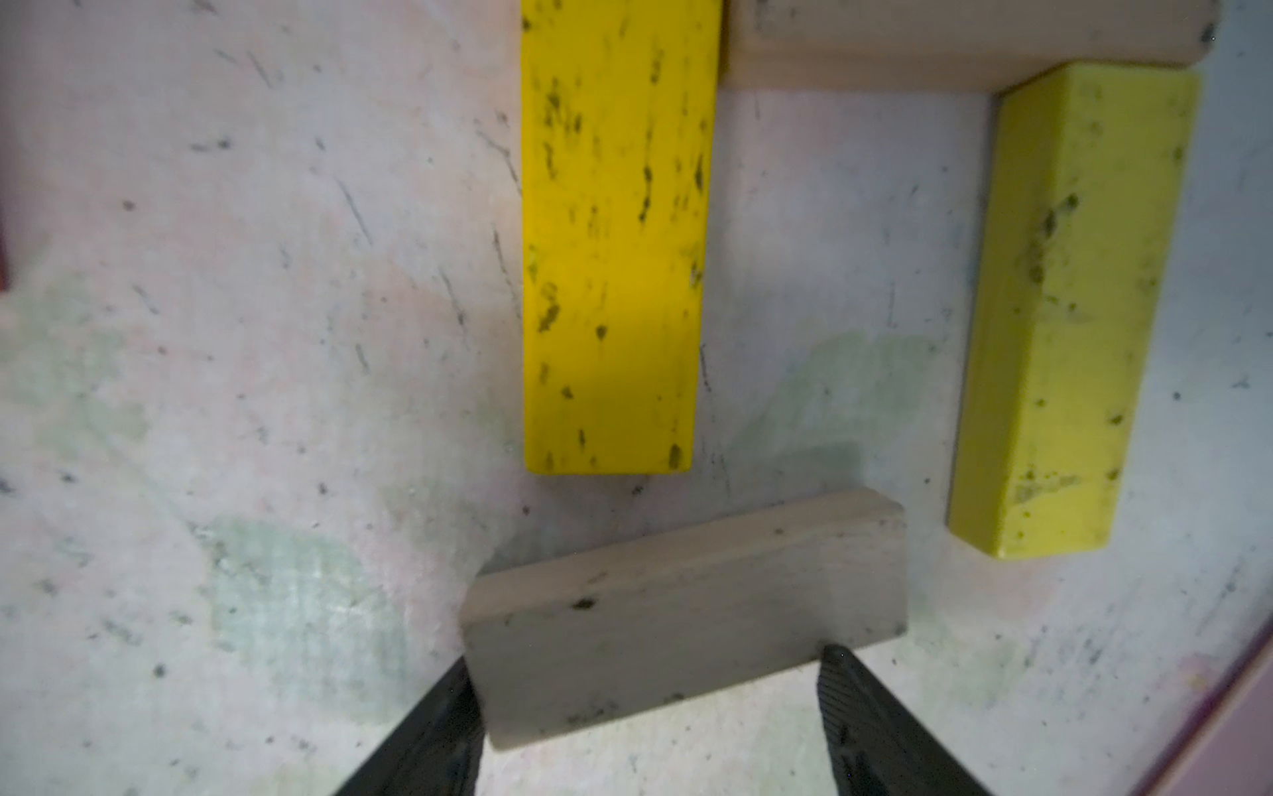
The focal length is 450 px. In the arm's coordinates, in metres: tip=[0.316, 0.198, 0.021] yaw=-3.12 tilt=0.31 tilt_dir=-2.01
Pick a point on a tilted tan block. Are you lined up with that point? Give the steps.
Tilted tan block: at (683, 606)
Going straight down, the gripper lands at: (645, 667)
Offset right in the picture ≈ 0.005 m
Offset up in the picture ≈ 0.018 m
Picture right, in the arm's axes = (cos(yaw), sin(yaw)) = (cos(-3.12), sin(-3.12)) = (-1.000, -0.022)
Picture up, in the arm's axes = (-sin(yaw), cos(yaw)) = (0.022, -1.000)
Move = offset right × picture right + offset up × picture up = 0.005 × (-1.000, -0.022) + 0.018 × (0.022, -1.000) = (-0.005, -0.018) m
Target = tip + move = (0.316, 0.198) + (-0.005, -0.018) = (0.311, 0.180) m
Distance to move = √((-0.005)² + (-0.018)²) = 0.019 m
Lined up (within 0.02 m)? 0.019 < 0.02, so yes
